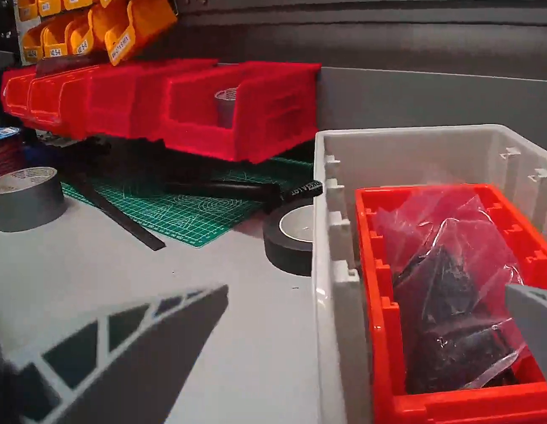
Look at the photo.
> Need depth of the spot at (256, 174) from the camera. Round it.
About 59 cm.
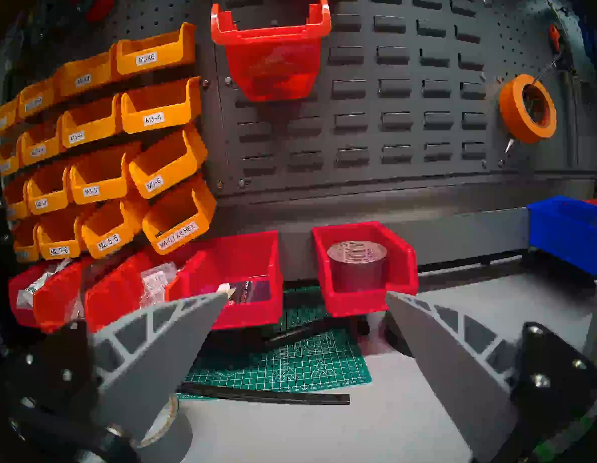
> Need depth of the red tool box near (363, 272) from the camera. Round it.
About 30 cm.
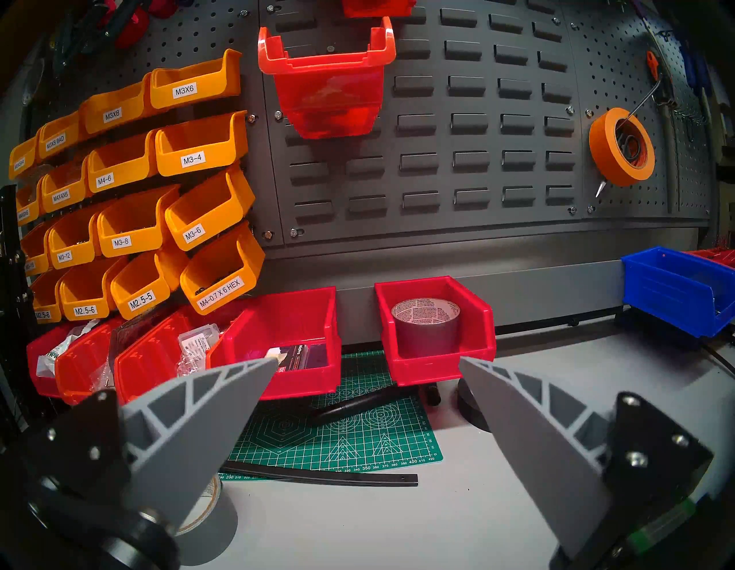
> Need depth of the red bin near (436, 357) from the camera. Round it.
About 26 cm.
